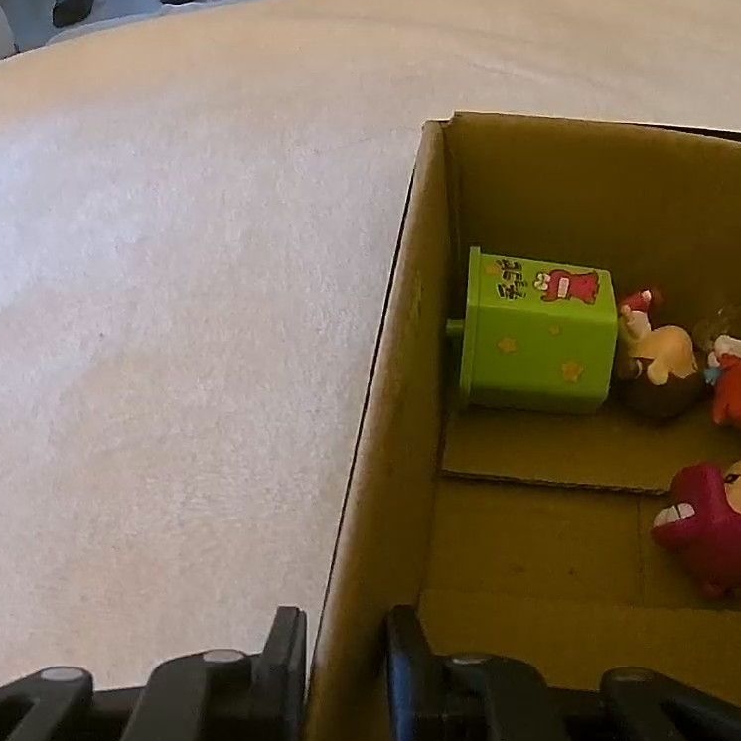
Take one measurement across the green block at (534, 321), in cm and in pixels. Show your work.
Actual size: about 4.8 cm
Edges: (521, 408), (544, 262)
Size in the image = sqrt((544 - 521)^2 + (408 - 262)^2) = 148 px
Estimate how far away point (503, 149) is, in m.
0.21
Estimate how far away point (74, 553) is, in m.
0.26
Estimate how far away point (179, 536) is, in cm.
25.8
